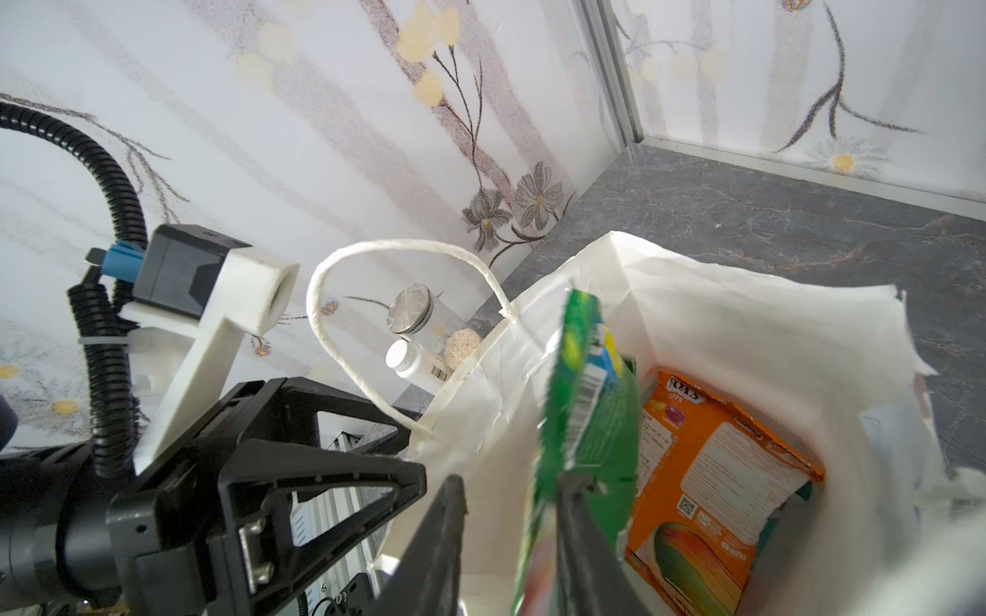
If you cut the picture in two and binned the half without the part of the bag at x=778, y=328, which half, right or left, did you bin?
left
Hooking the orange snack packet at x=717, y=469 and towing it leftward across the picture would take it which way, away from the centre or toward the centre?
toward the centre
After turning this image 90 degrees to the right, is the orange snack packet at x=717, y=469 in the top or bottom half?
bottom
